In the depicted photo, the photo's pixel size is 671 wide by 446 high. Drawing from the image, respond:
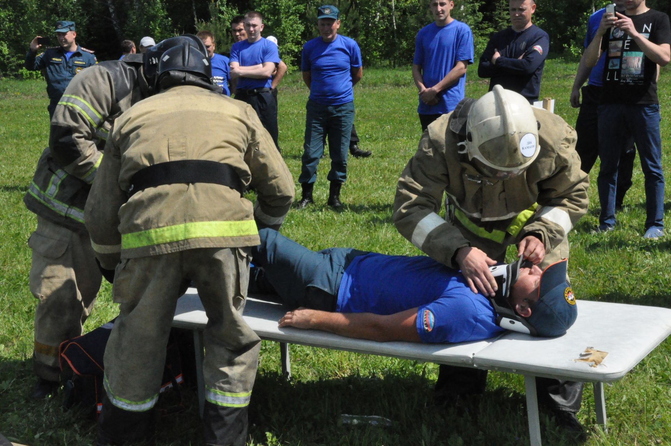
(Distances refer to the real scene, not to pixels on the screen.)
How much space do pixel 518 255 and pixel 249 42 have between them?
21.6 ft

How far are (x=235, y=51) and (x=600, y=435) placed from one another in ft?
23.4

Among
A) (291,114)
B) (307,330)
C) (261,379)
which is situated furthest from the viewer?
(291,114)

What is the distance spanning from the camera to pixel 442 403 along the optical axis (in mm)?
3713

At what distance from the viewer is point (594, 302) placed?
358 centimetres

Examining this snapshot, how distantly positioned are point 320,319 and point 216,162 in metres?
0.95

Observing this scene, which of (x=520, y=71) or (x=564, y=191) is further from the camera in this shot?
(x=520, y=71)

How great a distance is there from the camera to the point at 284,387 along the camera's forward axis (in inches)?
157

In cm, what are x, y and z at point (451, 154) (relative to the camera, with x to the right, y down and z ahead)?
(59, -35, 342)

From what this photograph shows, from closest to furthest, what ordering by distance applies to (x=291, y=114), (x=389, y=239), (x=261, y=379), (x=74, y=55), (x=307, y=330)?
1. (x=307, y=330)
2. (x=261, y=379)
3. (x=389, y=239)
4. (x=74, y=55)
5. (x=291, y=114)

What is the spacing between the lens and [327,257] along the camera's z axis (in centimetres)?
377

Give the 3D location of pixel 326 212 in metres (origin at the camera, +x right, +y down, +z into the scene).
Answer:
(-0.10, -0.12, 7.62)

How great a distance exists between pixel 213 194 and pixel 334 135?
5.18m

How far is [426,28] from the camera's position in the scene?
739 centimetres

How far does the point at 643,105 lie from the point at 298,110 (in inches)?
547

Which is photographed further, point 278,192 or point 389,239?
point 389,239

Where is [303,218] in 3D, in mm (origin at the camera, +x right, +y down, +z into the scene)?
(-349, -50, 7379)

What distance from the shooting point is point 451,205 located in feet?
12.8

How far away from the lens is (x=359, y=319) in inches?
128

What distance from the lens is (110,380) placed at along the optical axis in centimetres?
306

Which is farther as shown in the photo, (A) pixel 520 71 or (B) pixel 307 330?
(A) pixel 520 71

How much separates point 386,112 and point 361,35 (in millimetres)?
21333

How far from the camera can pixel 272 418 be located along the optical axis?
3.61 meters
